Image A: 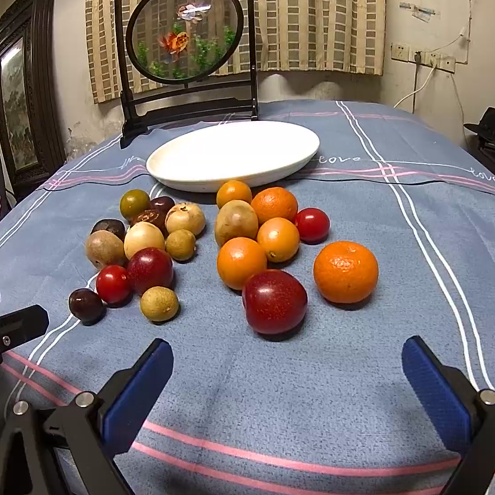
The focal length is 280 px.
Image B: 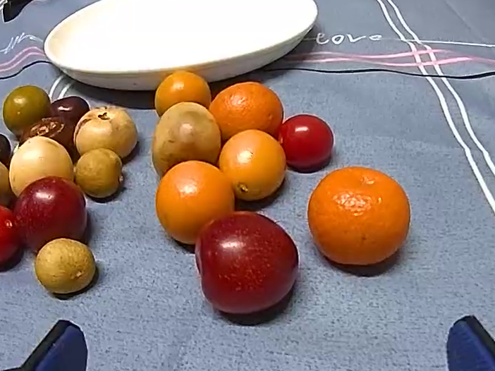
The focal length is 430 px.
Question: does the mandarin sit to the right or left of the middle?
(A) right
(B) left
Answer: (A) right

